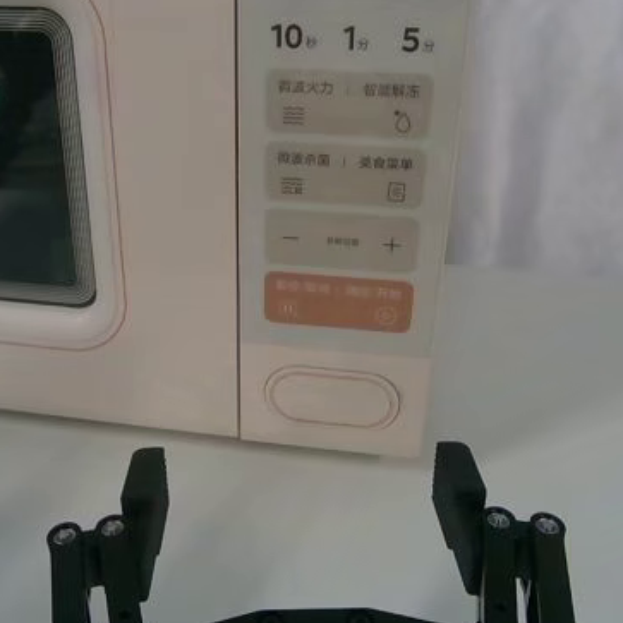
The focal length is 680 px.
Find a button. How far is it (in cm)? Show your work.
Location: (325, 397)
Endpoints: (264, 391), (401, 404)
Size in pixels = √((401 − 264)² + (404 − 391)²) = 138 px
Physical size ≈ 5.8 cm
Distance from the camera = focal length × physical size ÷ size in pixels = 680 × 5.8 ÷ 138 = 28.6 cm
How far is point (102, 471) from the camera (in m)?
0.303
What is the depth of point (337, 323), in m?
0.274
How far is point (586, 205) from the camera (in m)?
0.548
